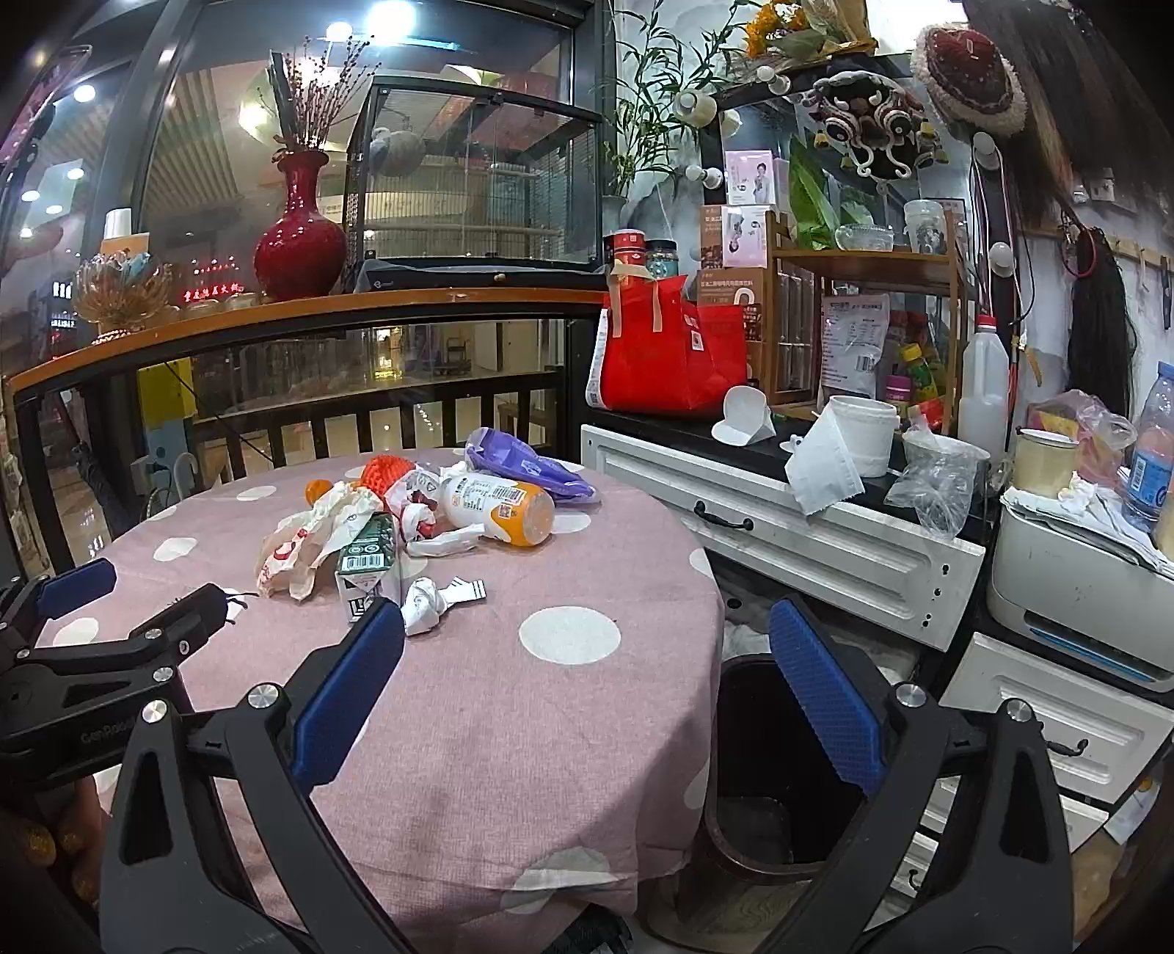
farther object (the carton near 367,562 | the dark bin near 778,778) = dark bin
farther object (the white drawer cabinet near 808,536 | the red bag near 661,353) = red bag
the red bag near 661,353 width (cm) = 28
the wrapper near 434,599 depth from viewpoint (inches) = 12
